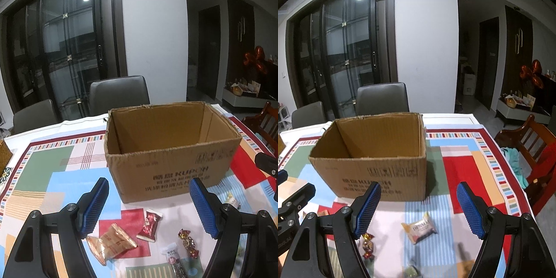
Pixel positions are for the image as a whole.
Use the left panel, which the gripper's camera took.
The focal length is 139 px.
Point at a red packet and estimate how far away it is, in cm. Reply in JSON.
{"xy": [149, 226], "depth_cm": 22.2}
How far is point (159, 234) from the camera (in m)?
0.223
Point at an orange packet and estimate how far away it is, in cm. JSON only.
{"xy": [111, 241], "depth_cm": 18.4}
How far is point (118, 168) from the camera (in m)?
0.199
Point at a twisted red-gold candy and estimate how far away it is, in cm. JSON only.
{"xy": [188, 243], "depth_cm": 19.0}
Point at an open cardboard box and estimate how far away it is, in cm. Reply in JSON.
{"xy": [169, 170], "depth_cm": 21.9}
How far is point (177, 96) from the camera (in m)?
1.382
